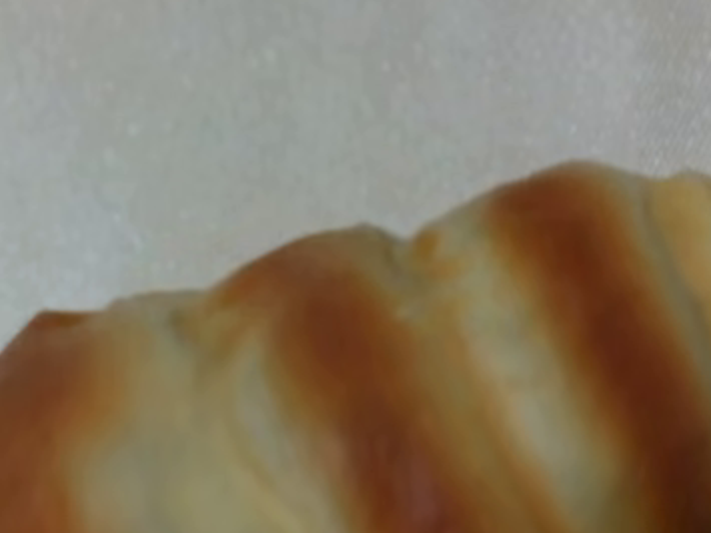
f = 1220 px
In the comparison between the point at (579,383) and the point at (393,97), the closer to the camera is the point at (579,383).
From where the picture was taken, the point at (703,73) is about 155 millimetres away.
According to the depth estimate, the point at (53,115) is 153 millimetres from the camera.
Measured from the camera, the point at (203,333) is 107 millimetres away.
